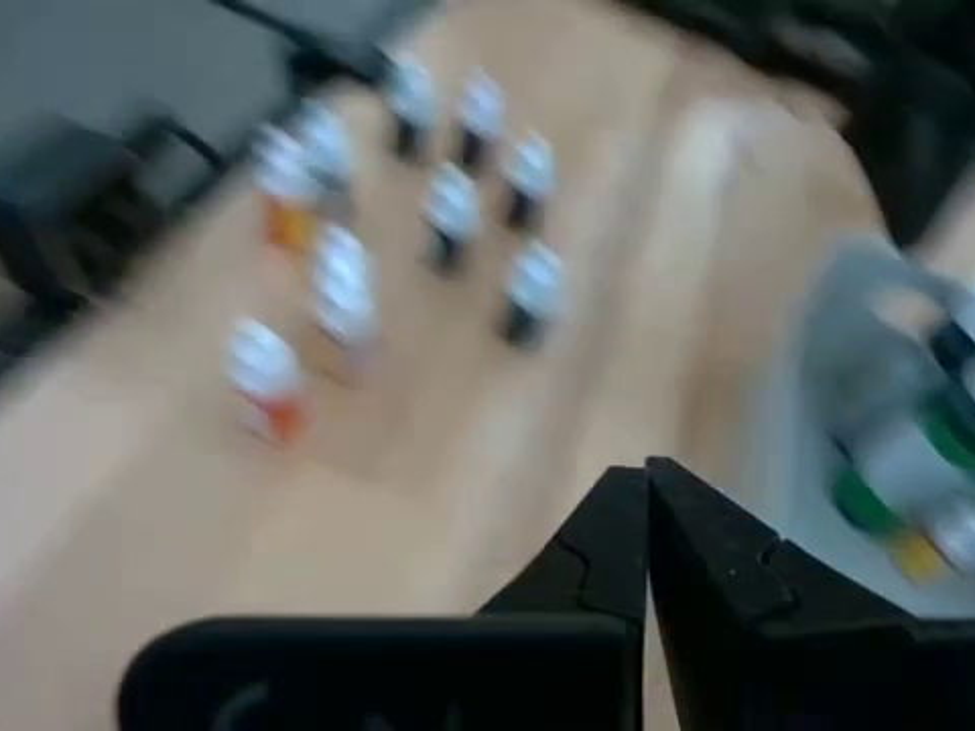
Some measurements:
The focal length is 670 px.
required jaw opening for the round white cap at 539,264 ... 0.02 m.
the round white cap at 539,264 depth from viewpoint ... 0.26 m.
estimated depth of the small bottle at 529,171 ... 0.31 m.
